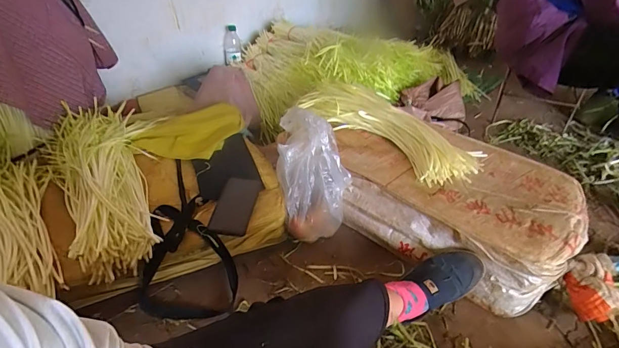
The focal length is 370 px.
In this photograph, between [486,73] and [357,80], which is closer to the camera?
[357,80]

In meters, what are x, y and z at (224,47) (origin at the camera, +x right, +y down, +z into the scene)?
(-0.342, -0.507, 1.468)

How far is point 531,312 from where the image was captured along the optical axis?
71.8 cm

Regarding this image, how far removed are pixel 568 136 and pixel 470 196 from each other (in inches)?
26.69

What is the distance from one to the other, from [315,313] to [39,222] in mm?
618

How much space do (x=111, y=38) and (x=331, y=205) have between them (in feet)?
3.915

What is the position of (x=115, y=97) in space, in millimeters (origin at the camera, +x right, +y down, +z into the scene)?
(-664, -262, 1252)

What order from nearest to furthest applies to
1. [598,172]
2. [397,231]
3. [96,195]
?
[96,195] < [397,231] < [598,172]

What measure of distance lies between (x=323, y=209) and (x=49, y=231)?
1.803 feet

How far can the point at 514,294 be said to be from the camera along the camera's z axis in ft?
2.194

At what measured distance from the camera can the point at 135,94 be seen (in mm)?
1269

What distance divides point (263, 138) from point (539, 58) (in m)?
0.804

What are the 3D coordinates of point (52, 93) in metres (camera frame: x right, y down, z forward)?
(-0.660, -0.206, 0.938)

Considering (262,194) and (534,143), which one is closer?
(262,194)

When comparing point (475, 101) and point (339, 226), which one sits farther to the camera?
point (475, 101)

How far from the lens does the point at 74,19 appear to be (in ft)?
3.352

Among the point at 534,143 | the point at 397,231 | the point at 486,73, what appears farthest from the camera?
the point at 486,73

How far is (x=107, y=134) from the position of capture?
2.824 feet

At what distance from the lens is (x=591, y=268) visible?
0.679m

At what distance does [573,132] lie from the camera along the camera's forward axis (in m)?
1.199

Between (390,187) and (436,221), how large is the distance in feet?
0.377

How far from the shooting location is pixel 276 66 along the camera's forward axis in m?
1.273

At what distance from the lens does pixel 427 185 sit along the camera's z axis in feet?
2.577
